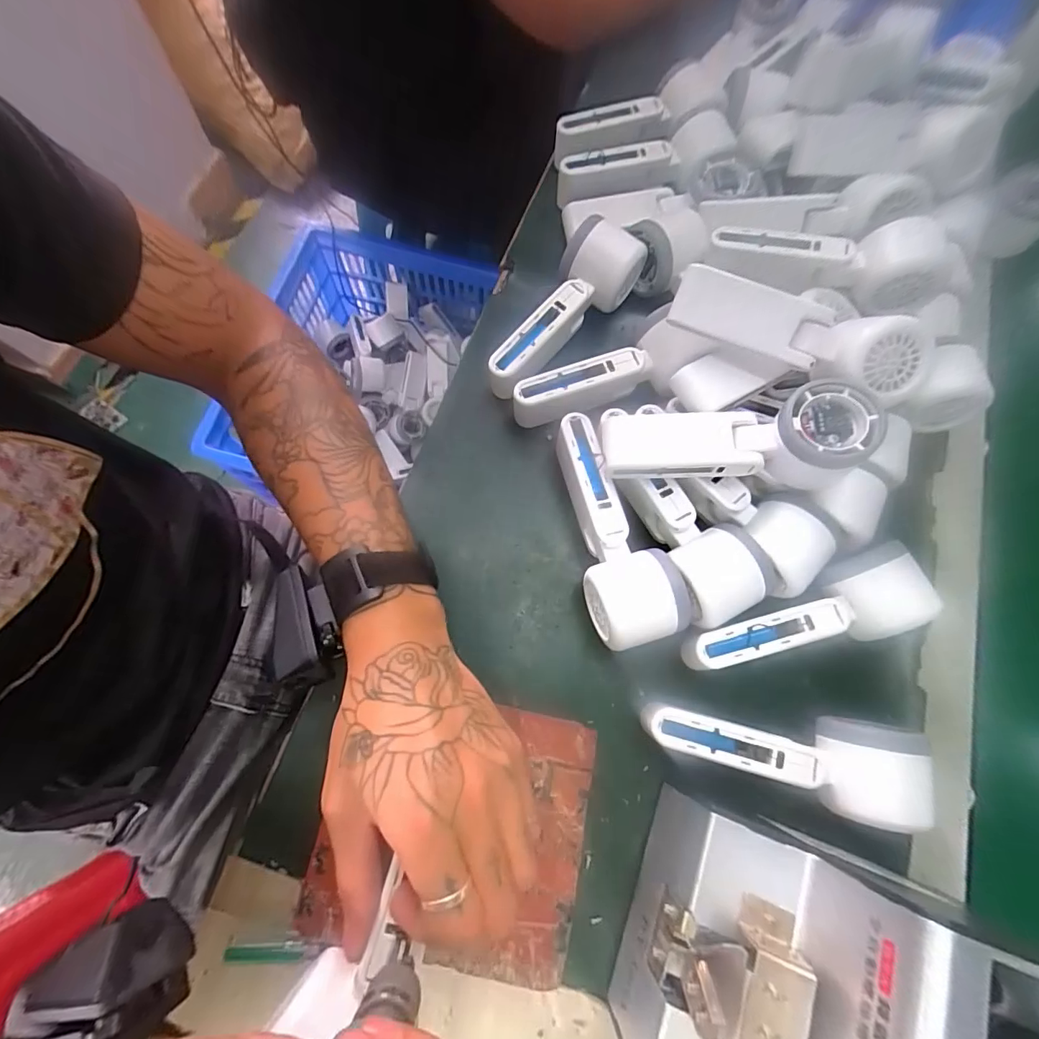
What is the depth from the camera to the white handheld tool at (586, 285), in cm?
38.4
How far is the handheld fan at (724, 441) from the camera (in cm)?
31.8
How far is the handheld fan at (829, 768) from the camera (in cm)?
29.9
